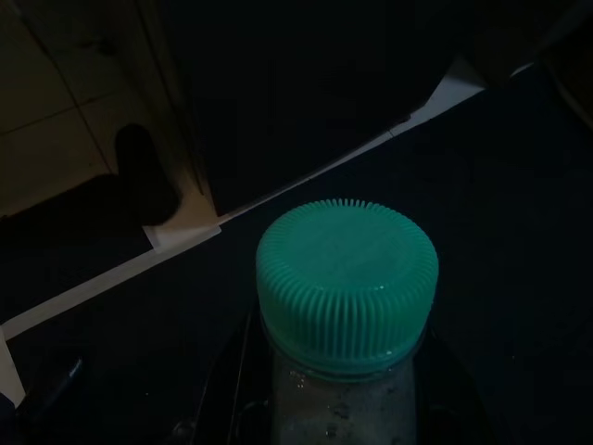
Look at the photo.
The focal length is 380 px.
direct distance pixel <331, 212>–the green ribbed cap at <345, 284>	1.8 centimetres.
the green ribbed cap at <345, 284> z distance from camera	6.2 centimetres.
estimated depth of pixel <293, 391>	6.8 centimetres.
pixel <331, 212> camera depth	7.6 centimetres.
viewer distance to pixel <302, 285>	6.2 centimetres.
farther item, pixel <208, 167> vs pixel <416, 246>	Pixel <208, 167>.
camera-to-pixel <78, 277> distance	54.1 centimetres.
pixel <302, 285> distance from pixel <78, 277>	57.9 centimetres.
